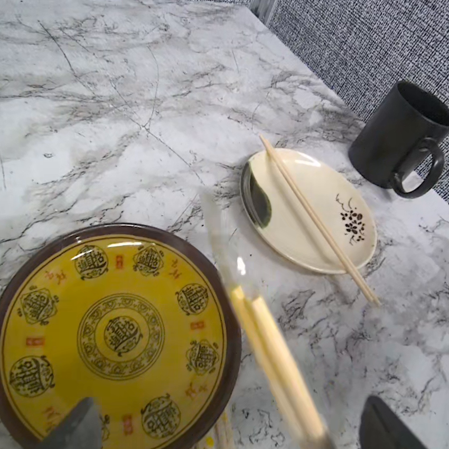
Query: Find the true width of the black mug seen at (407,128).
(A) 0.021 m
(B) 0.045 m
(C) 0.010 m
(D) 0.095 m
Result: D
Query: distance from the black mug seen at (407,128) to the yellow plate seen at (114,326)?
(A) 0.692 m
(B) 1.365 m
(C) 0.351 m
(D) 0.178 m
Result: C
